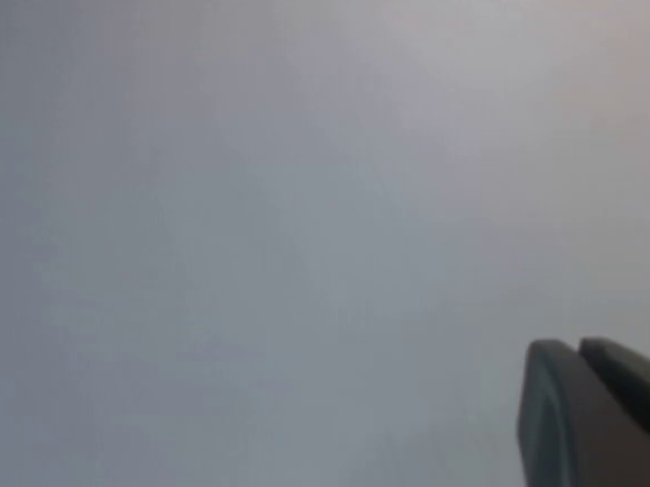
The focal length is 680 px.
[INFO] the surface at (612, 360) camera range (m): 0.10
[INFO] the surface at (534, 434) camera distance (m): 0.11
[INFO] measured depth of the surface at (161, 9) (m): 0.27
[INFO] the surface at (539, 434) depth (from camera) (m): 0.11
